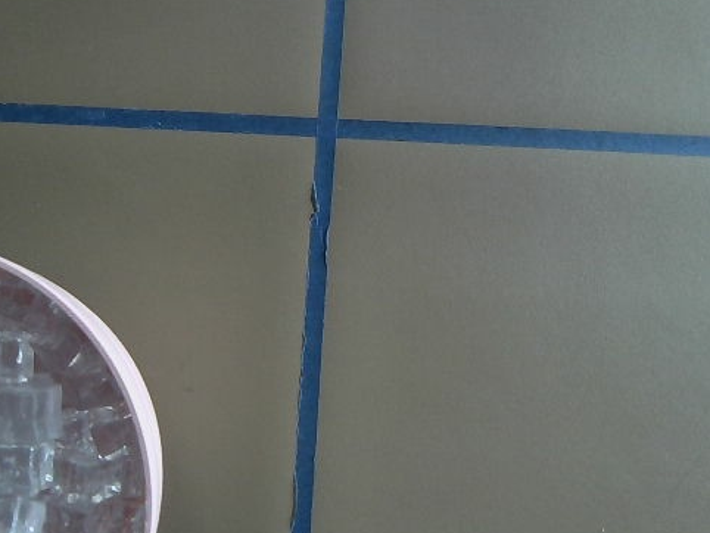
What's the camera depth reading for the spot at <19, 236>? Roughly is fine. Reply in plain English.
It's about 35 cm away.

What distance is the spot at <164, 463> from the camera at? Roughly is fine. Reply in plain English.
35 cm or so.

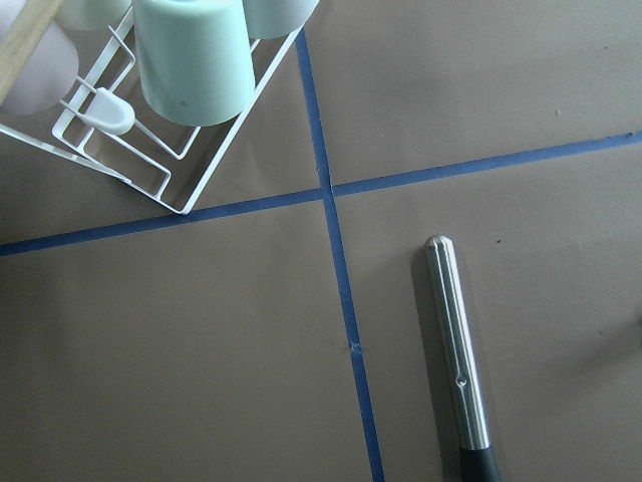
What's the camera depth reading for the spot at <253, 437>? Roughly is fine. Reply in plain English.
It's about 39 cm away.

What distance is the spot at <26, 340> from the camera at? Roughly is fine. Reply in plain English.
40 cm or so.

